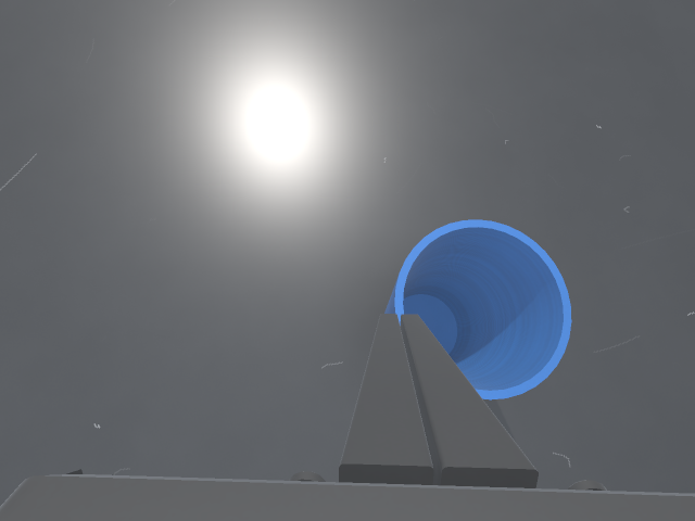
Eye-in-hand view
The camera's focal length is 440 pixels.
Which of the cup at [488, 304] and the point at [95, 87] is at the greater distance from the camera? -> point at [95, 87]
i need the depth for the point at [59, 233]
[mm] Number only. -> 247
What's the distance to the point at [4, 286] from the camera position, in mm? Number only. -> 238
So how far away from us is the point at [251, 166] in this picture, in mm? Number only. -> 266
